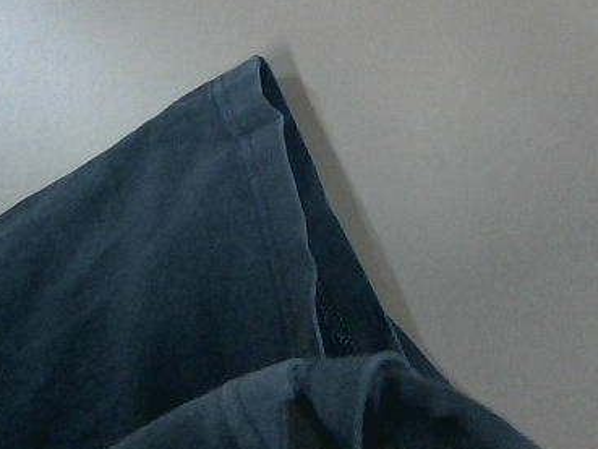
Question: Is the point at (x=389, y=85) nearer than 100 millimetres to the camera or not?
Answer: no

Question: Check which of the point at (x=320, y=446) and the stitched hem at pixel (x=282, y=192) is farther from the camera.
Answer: stitched hem at pixel (x=282, y=192)

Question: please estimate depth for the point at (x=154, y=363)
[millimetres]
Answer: 251

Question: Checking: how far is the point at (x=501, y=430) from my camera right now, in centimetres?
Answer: 15.0

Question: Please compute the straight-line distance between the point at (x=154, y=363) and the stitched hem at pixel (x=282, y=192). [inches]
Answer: 2.8

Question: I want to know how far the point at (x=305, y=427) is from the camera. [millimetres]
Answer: 138

